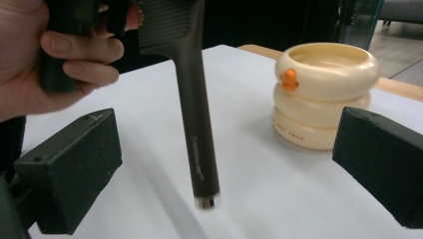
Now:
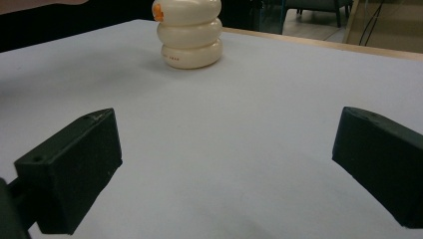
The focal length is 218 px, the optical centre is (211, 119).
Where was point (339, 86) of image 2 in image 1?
out of view
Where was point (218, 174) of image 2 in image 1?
out of view
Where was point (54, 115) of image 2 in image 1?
[147, 206]
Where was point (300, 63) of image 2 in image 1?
out of view
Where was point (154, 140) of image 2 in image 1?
out of view
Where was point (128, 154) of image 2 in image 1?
out of view
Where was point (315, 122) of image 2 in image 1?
out of view
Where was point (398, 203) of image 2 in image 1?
on the gripper
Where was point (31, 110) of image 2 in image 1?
[122, 187]
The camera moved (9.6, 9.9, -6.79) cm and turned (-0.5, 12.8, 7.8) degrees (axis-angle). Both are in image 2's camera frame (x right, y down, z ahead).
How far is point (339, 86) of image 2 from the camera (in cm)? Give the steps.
Same point in image 1: out of view, so can't triangulate
Depth ≈ 26.7 cm
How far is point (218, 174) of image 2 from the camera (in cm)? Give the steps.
Same point in image 1: out of view, so can't triangulate
Depth ≈ 17.1 cm
